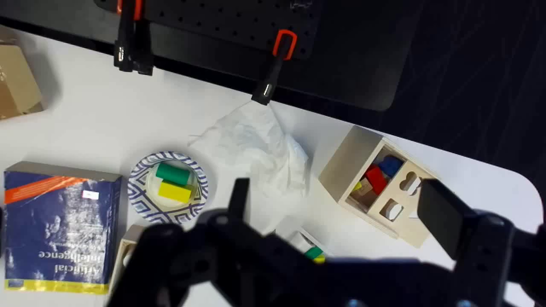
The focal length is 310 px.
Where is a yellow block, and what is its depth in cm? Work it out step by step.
Location: (177, 192)
Opposite edges: (159, 187), (190, 194)
Apparent span = sqrt((190 - 159)^2 + (194 - 187)^2) = 32 px
Actual span ≈ 6.1 cm
Depth = focal length * actual span / apparent span = 310 * 6.1 / 32 = 59.1 cm
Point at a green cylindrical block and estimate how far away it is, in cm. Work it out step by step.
Location: (173, 174)
Opposite edges: (157, 169), (188, 178)
Apparent span = sqrt((188 - 157)^2 + (178 - 169)^2) = 32 px
Actual span ≈ 6.2 cm
Depth = focal length * actual span / apparent span = 310 * 6.2 / 32 = 60.1 cm
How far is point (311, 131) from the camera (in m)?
0.655
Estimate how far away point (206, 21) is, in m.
0.511
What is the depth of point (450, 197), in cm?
13.6
